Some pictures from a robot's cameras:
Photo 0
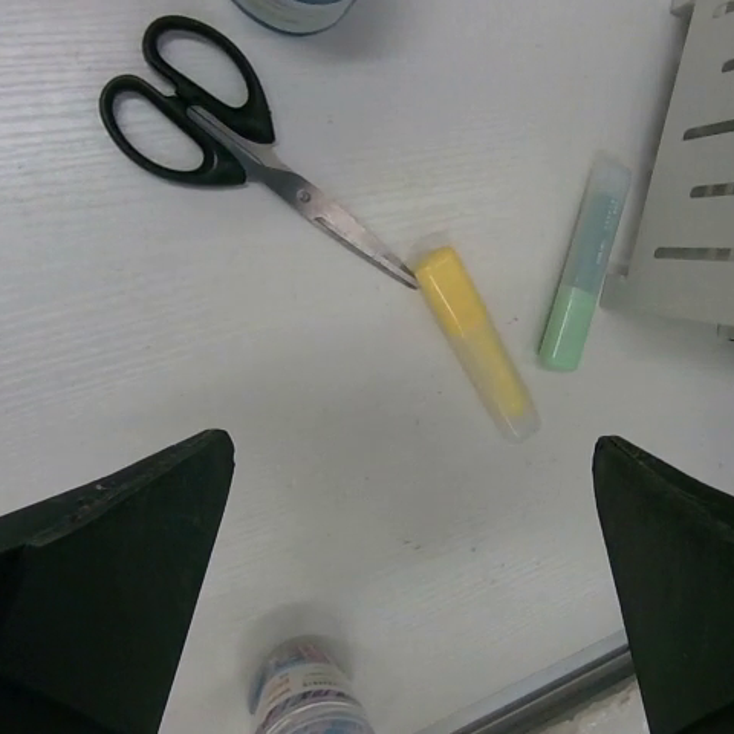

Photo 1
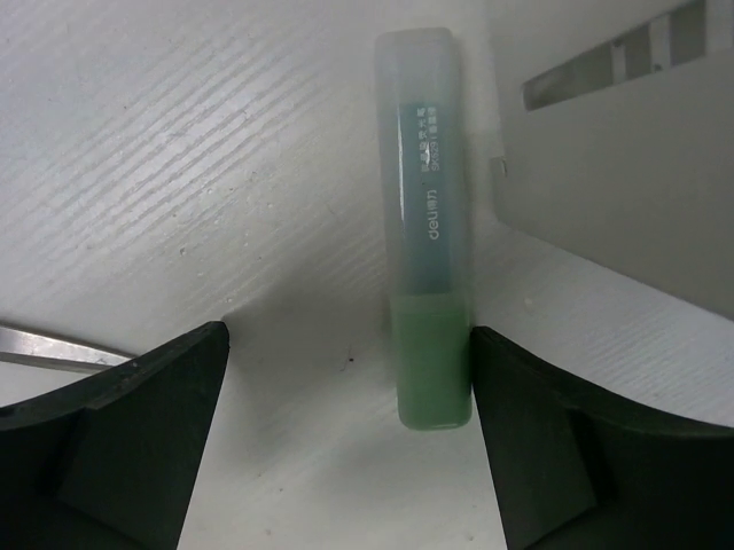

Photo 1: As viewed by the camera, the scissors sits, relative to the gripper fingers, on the left.
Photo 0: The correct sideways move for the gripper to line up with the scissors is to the left.
